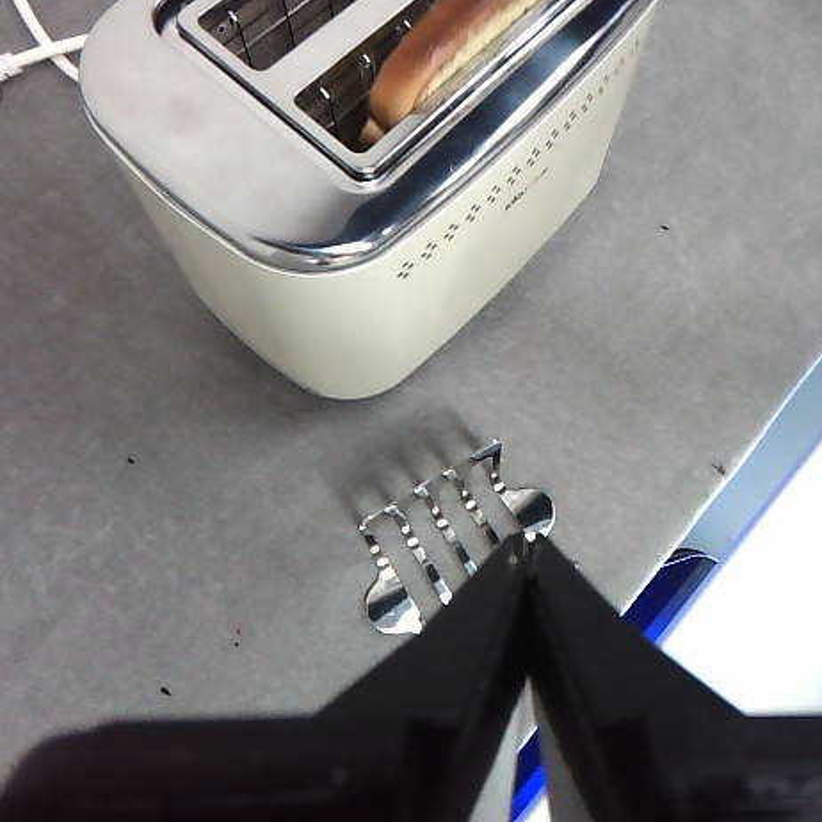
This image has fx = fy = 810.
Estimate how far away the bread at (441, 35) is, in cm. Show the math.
Real span ~ 2.3 cm
Edges: (424, 16), (465, 62)
Span in pixels = sqrt((465 - 424)**2 + (62 - 16)**2) = 62 px
Depth = focal length * real span / span in pixels = 810 * 2.3 / 62 = 30.0 cm
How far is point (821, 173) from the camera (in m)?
0.559
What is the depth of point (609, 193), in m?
0.535
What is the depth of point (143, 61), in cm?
31.1
